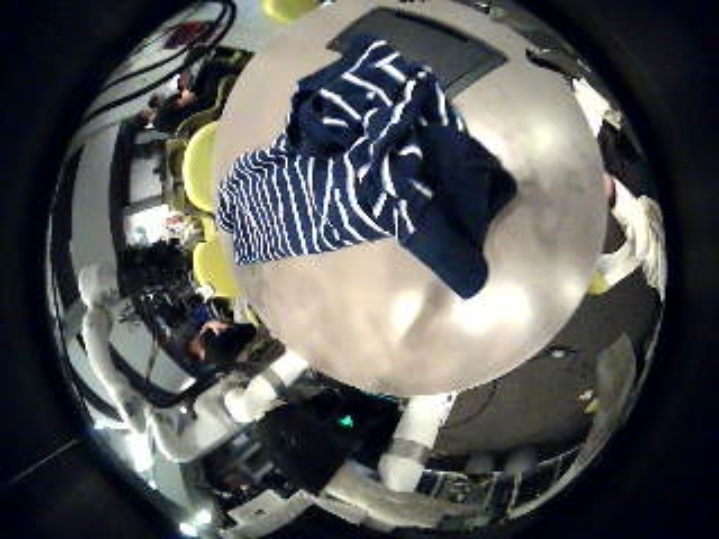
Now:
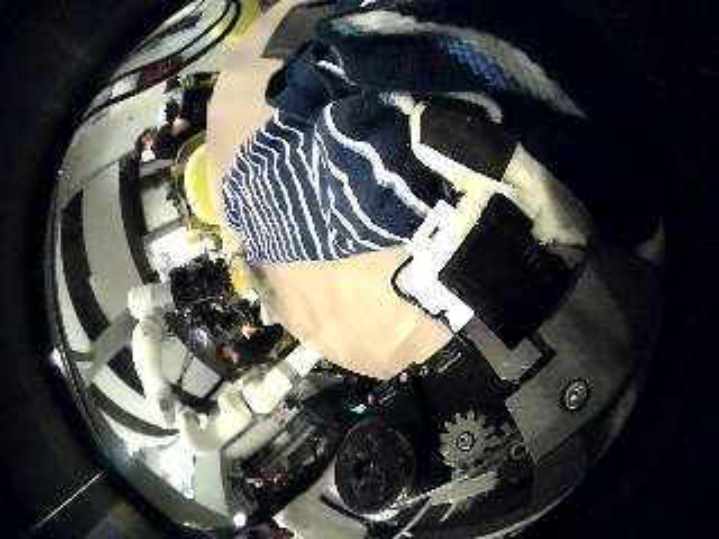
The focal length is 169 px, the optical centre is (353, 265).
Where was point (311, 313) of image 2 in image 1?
[317, 326]
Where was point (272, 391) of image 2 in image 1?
[256, 401]
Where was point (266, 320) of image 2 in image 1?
[238, 317]
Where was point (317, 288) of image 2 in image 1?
[336, 303]
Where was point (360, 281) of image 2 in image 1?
[393, 305]
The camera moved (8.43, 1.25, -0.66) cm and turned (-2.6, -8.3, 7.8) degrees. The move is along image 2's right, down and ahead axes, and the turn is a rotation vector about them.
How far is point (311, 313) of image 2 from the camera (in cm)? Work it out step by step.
Match in image 1: (317, 326)
Lens distortion: small
Corrected for the turn = (317, 326) rotated by (2.6, 8.3, -7.8) degrees = (350, 319)
Shift in x = 350 - 311 = 39 px
Pixels from centre = 350 - 353 = -3 px
Depth = (focal length × move right - pixels from centre × move ahead) / shift = (169 × 8.43 - (-3) × (-0.66)) / 39 = (1424.67 - 1.98) / 39 = 1422.69 / 39 = 36.5 cm
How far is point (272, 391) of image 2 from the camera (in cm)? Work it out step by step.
Match in image 1: (256, 401)
Lens distortion: too large to triangulate
Estimated depth ≈ 43.6 cm
